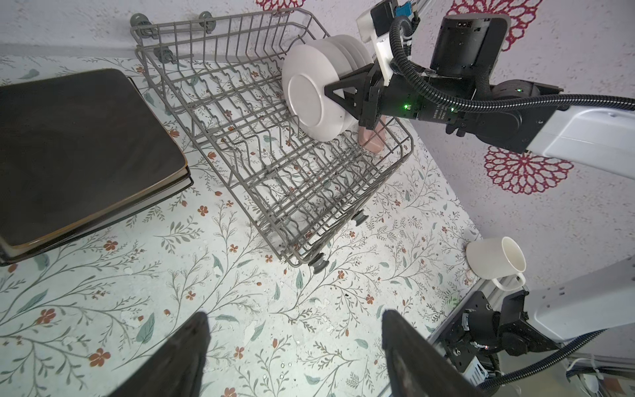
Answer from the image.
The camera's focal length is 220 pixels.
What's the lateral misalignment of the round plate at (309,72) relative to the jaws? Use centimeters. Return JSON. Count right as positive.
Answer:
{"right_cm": 2.7}
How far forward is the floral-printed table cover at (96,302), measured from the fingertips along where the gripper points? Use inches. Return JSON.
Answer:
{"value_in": 5.4}
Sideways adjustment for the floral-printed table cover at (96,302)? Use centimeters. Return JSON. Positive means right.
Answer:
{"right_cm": -25.4}
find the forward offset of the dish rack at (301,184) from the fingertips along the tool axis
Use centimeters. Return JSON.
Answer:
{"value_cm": 37.5}
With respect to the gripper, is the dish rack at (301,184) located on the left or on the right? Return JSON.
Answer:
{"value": "right"}
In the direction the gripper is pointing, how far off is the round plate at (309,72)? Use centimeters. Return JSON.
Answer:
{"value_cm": 40.2}
